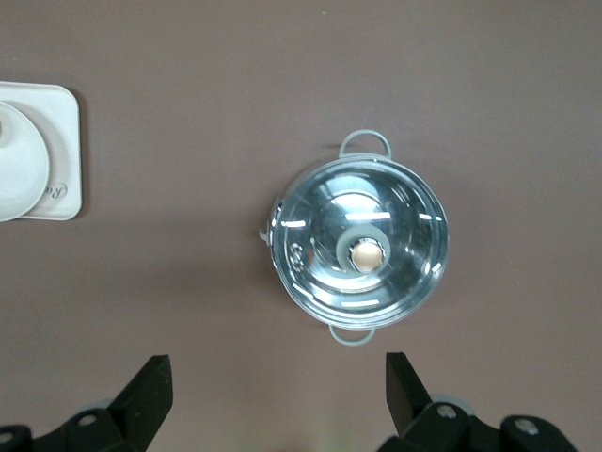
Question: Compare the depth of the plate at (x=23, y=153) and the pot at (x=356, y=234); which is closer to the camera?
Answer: pot

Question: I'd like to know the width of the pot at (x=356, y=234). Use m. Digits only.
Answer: 0.239

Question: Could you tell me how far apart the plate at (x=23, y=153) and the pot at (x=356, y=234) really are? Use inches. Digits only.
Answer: 22.4

